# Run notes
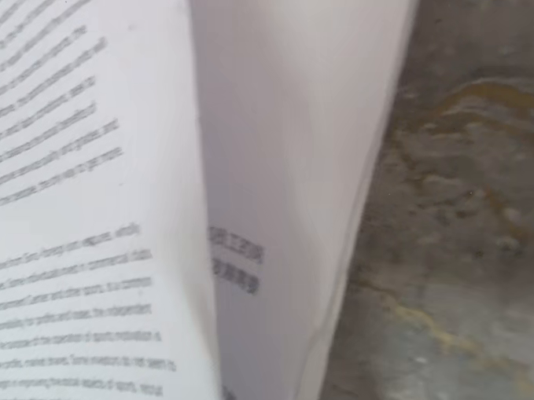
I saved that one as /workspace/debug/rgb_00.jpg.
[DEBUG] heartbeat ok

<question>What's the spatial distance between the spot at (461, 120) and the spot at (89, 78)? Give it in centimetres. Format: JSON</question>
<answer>{"value_cm": 9.1}</answer>
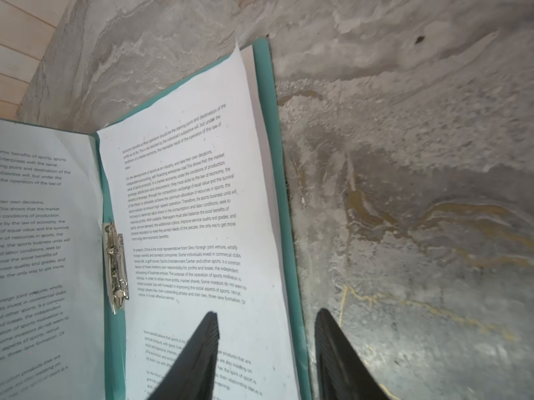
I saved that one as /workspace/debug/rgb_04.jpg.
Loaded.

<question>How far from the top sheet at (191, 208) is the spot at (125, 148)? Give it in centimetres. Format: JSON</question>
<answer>{"value_cm": 11.4}</answer>
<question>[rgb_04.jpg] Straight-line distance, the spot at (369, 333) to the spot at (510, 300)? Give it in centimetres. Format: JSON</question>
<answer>{"value_cm": 6.6}</answer>
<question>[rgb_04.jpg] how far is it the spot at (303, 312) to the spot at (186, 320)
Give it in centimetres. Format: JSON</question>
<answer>{"value_cm": 11.5}</answer>
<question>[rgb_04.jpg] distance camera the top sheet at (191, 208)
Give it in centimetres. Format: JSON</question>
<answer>{"value_cm": 19.7}</answer>
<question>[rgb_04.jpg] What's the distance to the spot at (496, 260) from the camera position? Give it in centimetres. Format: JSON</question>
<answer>{"value_cm": 10.6}</answer>
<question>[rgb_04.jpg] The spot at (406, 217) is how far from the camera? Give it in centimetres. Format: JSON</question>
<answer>{"value_cm": 12.2}</answer>
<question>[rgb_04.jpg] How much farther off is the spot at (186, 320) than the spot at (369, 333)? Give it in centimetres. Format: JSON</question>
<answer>{"value_cm": 7.2}</answer>
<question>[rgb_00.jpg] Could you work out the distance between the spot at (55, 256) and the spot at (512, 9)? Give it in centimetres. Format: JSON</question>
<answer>{"value_cm": 13.2}</answer>
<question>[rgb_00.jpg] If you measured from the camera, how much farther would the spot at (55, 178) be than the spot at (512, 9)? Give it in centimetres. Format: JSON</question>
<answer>{"value_cm": 3.1}</answer>
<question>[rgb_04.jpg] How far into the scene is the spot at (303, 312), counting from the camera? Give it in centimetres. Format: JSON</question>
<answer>{"value_cm": 15.4}</answer>
